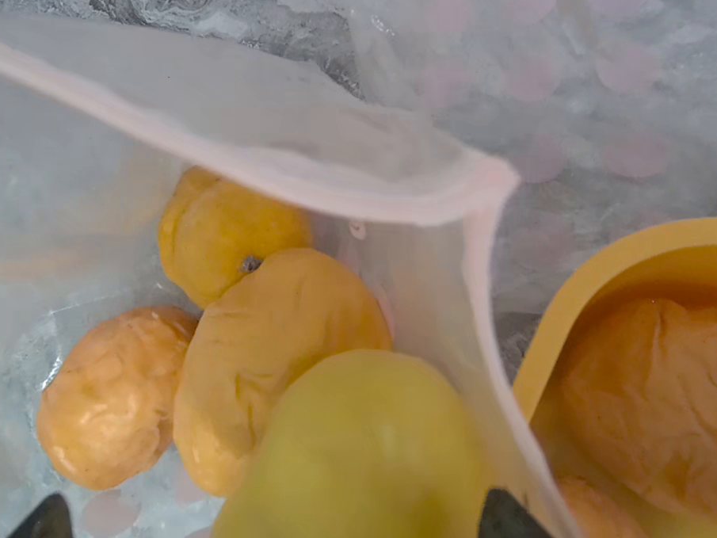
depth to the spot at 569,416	20.6 cm
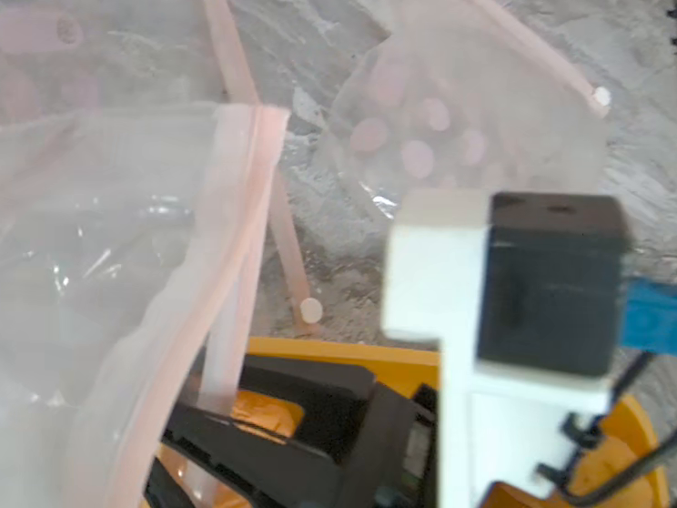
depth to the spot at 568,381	16.6 cm
